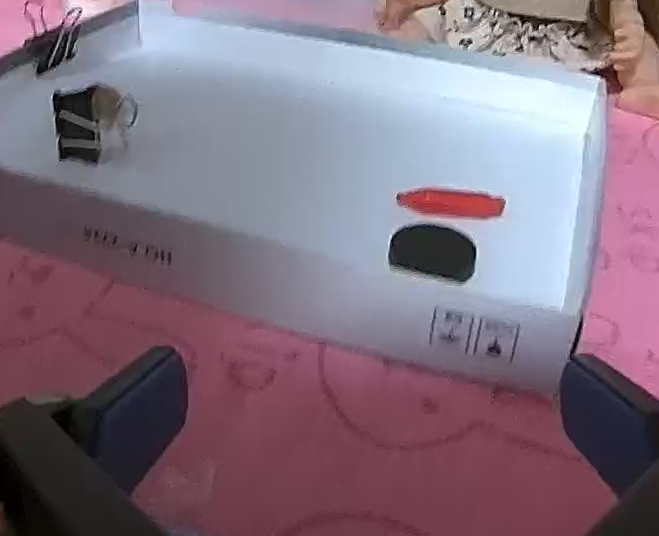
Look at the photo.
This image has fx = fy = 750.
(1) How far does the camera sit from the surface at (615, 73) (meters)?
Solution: 0.464
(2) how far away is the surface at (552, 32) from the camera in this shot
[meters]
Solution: 0.472
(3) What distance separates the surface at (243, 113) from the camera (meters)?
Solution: 0.386
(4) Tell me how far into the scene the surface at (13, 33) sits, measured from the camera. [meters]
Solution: 0.502
